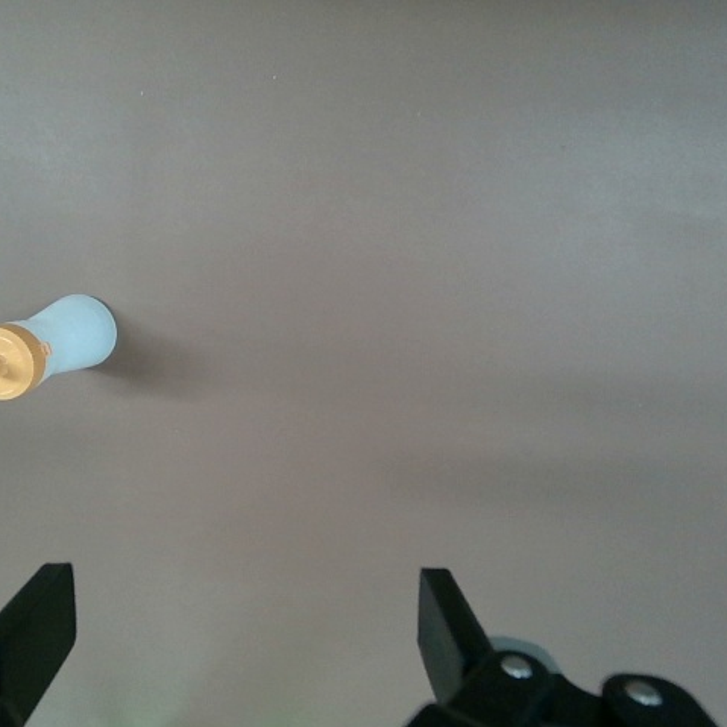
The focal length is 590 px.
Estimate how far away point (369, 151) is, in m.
0.525
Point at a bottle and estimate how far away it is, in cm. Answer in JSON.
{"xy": [8, 357], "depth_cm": 40.9}
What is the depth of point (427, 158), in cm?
52.4
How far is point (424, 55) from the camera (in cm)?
50.6
